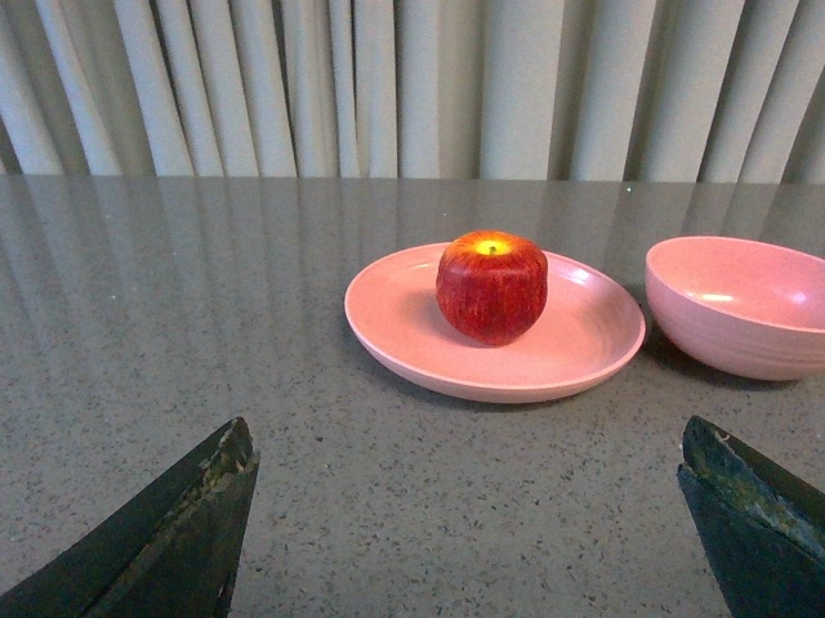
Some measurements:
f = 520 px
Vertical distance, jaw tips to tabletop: 11.6 centimeters
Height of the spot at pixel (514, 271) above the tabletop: 5.9 centimeters
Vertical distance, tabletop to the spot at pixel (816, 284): 3.9 centimeters
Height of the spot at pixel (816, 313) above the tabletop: 2.4 centimeters
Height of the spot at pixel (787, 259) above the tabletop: 4.9 centimeters
